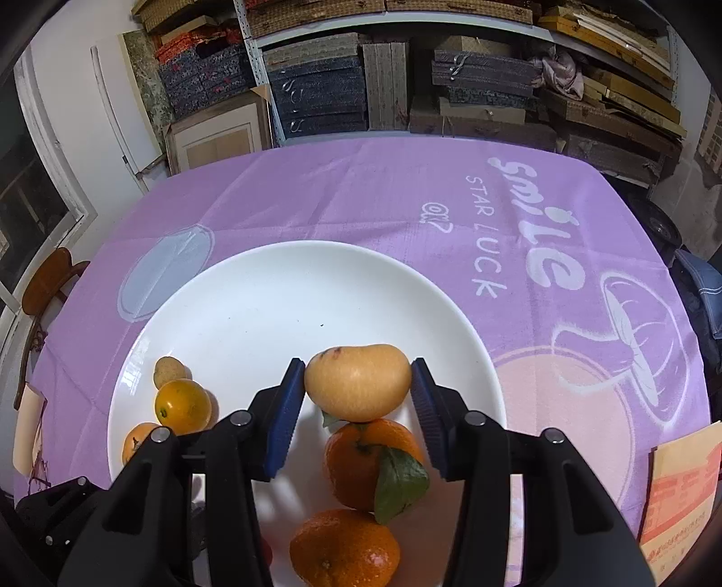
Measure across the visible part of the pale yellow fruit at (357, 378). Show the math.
True size ~ 3.3 cm
Endpoints: (356, 345), (360, 422)
Apparent size = sqrt((360 - 356)**2 + (422 - 345)**2) = 77 px
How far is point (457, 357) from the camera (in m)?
0.139
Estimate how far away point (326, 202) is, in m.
0.299
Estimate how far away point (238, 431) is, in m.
0.066
